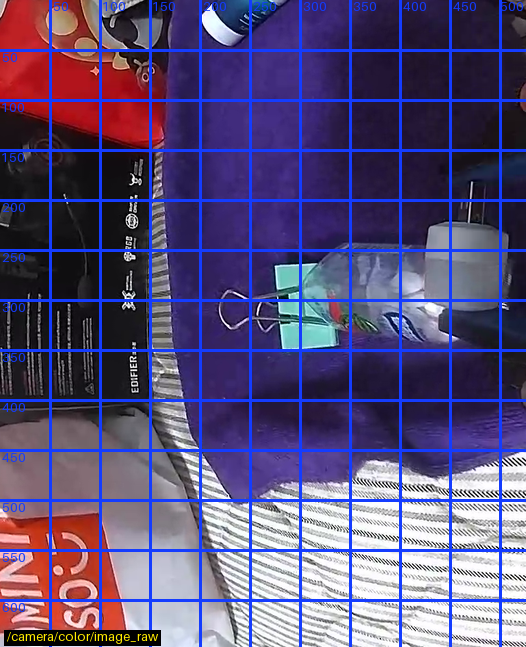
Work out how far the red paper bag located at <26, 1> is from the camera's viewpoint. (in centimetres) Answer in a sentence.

It's about 21.4 cm away.

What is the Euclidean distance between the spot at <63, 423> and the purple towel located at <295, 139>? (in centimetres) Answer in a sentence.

It comes to 24.6 cm.

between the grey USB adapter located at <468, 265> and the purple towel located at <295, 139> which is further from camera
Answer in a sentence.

It's the purple towel.

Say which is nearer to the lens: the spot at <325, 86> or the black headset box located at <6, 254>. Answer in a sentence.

That would be the spot at <325, 86>.

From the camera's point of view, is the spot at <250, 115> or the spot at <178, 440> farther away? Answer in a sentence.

It would be the spot at <178, 440>.

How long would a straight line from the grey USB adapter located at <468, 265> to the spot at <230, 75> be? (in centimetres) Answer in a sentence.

They're about 24.3 cm apart.

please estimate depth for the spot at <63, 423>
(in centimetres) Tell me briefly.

27.3 cm, roughly.

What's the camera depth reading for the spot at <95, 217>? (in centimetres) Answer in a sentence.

I'd say 29.9 cm.

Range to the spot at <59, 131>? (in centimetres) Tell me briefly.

Roughly 27.2 cm.

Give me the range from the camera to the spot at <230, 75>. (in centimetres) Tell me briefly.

26.1 cm.

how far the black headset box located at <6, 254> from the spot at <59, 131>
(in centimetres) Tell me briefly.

About 10.2 cm.

